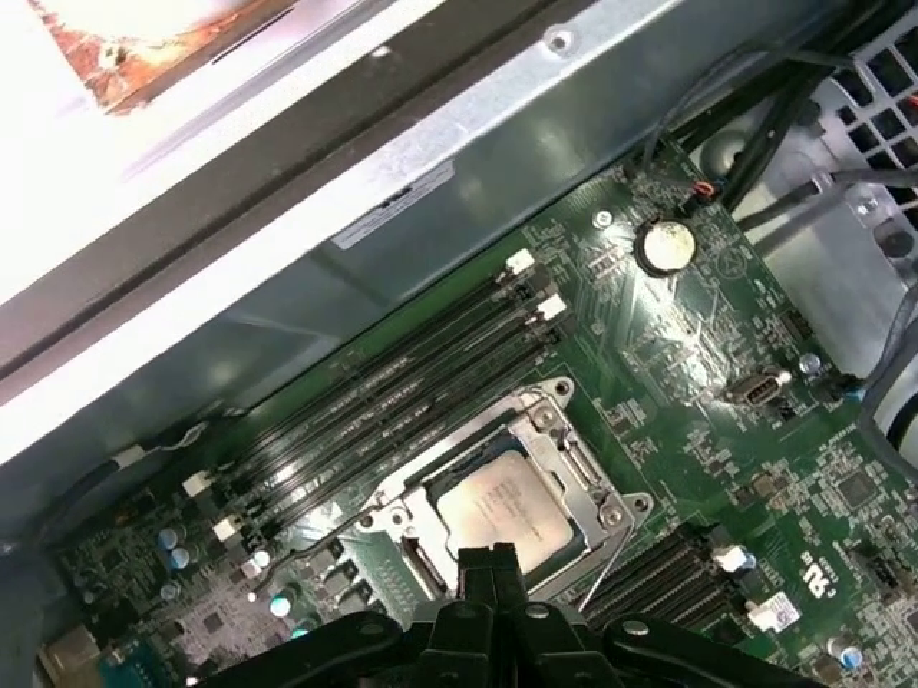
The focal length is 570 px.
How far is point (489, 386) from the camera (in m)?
0.224
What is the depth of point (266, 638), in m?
0.226
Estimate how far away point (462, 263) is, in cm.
22.0
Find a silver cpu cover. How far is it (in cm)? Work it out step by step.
Pixel: (514, 479)
Edge pixels: (415, 574), (592, 454)
Span in pixels = sqrt((592 - 415)^2 + (574 - 454)^2) = 214 px
Physical span ≈ 8.3 cm
Distance = focal length * physical span / span in pixels = 570 * 8.3 / 214 = 22.1 cm
